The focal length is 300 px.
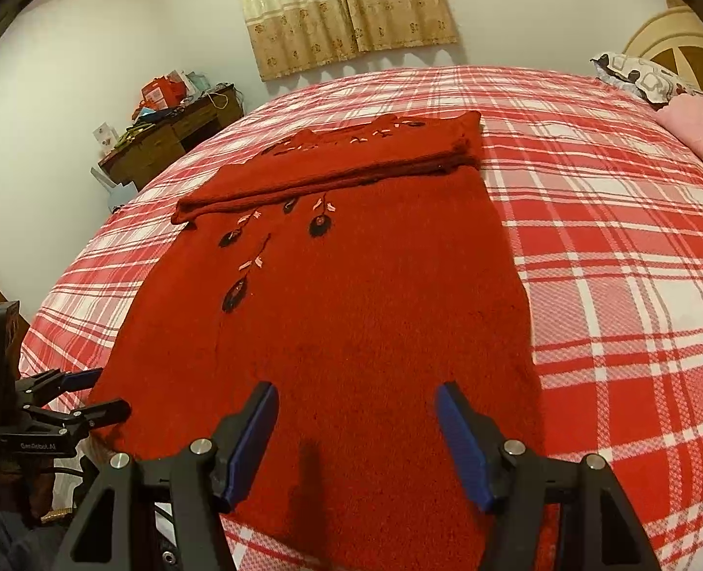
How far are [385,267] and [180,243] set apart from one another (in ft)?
0.865

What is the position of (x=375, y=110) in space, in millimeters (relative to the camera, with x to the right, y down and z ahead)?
(45, -350, 523)

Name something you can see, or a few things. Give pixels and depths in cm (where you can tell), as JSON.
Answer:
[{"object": "cluttered wooden desk", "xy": [172, 134], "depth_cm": 160.0}, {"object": "curtain", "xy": [347, 16]}]

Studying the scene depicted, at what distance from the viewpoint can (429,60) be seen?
1.628 m

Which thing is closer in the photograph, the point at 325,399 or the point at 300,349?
the point at 325,399

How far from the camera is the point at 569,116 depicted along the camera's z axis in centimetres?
35.4

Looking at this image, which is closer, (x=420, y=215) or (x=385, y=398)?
(x=385, y=398)

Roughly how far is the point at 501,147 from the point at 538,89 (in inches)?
19.37

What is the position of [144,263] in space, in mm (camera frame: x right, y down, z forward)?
(-281, -35, 337)

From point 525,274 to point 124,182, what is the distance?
2429mm

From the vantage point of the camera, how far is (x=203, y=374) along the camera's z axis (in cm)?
17.2

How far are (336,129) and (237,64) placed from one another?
2400 mm

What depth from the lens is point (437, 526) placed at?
8.4cm

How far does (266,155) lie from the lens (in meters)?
0.441

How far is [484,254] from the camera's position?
0.171 m

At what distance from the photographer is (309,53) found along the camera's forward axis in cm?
173.5

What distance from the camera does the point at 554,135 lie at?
30.2 cm

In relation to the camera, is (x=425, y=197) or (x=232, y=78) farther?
(x=232, y=78)
